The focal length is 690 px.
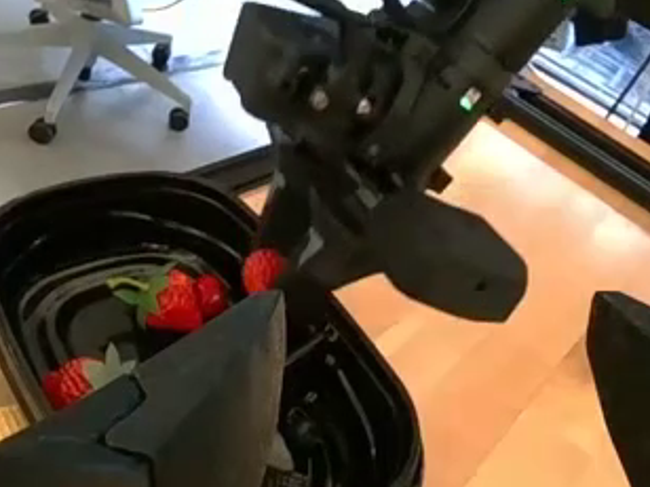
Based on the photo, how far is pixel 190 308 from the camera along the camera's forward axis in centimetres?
36.8

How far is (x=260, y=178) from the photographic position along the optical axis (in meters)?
0.51

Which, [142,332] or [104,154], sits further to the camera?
[104,154]

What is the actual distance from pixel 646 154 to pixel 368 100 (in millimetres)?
624

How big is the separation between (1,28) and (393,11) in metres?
2.28

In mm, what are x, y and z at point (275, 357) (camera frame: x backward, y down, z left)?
(-102, 17, 7)

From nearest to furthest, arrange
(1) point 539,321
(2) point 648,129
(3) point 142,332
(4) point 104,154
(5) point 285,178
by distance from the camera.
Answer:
(5) point 285,178 < (3) point 142,332 < (1) point 539,321 < (2) point 648,129 < (4) point 104,154

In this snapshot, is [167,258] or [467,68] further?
[167,258]

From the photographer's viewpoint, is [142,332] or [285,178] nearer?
[285,178]

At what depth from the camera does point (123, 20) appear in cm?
170.2

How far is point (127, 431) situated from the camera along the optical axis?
6.7 centimetres

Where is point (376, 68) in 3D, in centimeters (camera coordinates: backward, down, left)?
(-25.6, -6.7, -2.0)

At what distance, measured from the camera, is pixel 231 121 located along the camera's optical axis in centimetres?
222.0

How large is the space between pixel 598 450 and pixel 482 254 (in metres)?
0.23

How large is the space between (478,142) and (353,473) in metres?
0.44

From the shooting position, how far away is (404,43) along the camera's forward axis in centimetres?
25.9

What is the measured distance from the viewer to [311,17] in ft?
0.87

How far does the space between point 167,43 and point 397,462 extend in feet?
7.23

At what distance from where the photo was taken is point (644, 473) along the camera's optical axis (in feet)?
0.28

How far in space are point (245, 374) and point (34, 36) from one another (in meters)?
2.29

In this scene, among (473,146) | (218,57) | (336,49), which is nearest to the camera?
(336,49)

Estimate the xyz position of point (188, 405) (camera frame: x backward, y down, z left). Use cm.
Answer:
(-7.3, 1.7, 1.4)

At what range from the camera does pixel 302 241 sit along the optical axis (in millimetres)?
320
